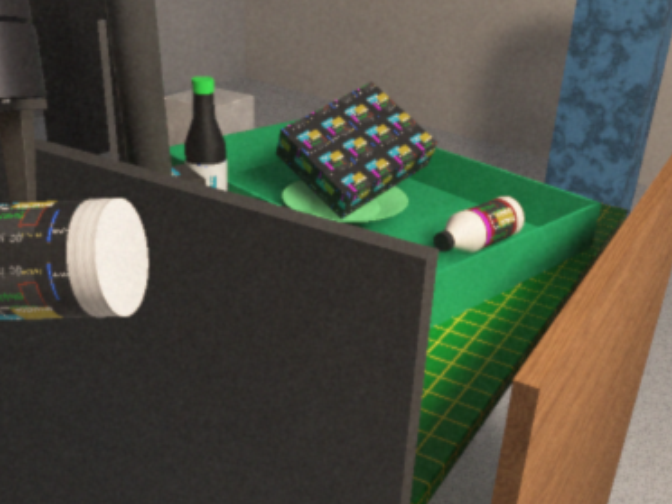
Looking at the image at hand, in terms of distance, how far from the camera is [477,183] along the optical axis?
1340mm

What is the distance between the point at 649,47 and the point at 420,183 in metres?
1.636

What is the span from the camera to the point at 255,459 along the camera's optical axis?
69.0 cm

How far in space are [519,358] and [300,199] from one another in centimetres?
52.5

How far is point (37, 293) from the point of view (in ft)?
1.284

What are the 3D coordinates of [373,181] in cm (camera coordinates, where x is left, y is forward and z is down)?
(-5.9, 123.2, -11.1)

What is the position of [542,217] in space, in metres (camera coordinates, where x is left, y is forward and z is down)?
(-0.336, 1.259, -0.056)

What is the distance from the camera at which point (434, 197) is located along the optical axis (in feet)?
4.495

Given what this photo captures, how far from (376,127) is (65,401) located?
0.700 metres

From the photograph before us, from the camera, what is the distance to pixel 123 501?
82.7 centimetres

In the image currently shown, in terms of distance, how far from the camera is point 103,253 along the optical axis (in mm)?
390

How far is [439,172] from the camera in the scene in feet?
4.582

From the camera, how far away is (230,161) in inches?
56.13

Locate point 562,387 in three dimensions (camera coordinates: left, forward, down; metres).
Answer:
(-0.187, 0.634, 0.112)

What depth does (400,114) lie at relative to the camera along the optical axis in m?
1.328

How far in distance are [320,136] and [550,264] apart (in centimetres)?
41.5
